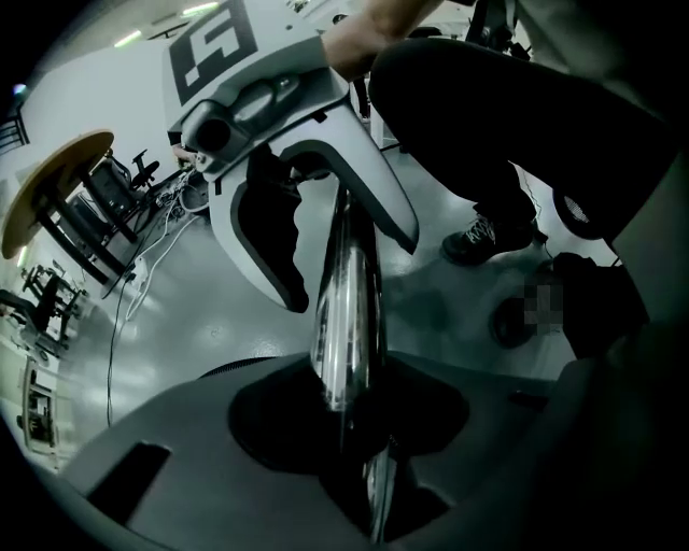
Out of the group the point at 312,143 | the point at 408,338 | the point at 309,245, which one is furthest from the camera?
the point at 309,245

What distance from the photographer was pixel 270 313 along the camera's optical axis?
13.04 inches

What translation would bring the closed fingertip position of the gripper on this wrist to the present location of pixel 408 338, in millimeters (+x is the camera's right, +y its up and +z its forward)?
(113, -70, 170)

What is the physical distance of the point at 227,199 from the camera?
9.2 cm

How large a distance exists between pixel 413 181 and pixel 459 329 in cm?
60.9

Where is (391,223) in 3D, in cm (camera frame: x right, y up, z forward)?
(2.7, 2.8, 8.9)

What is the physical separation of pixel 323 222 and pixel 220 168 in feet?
1.360

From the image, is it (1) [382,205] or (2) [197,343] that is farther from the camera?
(2) [197,343]

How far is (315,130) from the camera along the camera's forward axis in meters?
0.077

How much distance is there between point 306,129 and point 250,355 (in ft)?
1.192

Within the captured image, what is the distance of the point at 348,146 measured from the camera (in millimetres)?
79

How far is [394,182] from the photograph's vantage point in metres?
0.085

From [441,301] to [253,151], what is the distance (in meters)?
0.377

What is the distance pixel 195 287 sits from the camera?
1.264 ft

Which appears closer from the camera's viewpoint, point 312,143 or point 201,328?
point 312,143

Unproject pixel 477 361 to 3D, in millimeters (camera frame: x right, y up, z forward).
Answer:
(253, -169, 234)

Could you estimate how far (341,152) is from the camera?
0.263 feet

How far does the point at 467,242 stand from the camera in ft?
1.035

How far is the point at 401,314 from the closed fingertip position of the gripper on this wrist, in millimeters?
225

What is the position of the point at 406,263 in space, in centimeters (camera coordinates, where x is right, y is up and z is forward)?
(15.0, 2.2, 37.6)

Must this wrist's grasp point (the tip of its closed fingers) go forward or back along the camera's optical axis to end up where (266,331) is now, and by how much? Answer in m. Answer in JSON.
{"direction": "forward", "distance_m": 0.198}

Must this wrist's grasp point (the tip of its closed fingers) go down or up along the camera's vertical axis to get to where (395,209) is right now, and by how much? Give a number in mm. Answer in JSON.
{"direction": "up", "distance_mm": 89}

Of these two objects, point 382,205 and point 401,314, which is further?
point 401,314

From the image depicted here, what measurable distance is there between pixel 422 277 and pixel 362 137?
33.1 cm

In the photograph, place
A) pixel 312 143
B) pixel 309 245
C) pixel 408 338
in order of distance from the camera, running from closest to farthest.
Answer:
1. pixel 312 143
2. pixel 408 338
3. pixel 309 245

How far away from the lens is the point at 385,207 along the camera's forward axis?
0.284ft

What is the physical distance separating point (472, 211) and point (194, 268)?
0.986m
